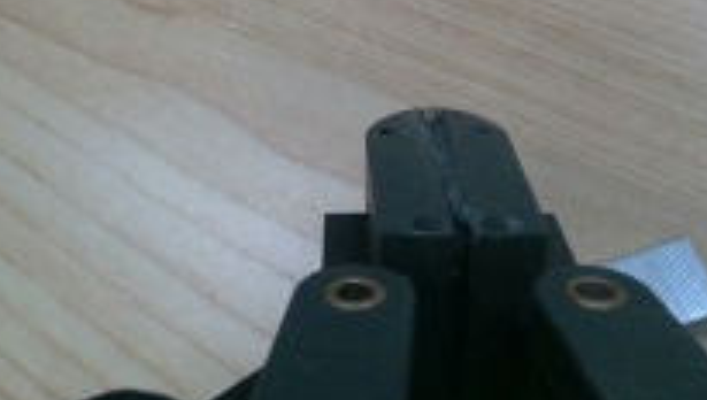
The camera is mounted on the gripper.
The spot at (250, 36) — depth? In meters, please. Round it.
It's roughly 0.15m from the lens.

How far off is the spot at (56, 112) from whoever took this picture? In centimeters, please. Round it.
Looks like 15cm.

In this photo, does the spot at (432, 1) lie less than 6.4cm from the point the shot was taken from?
No

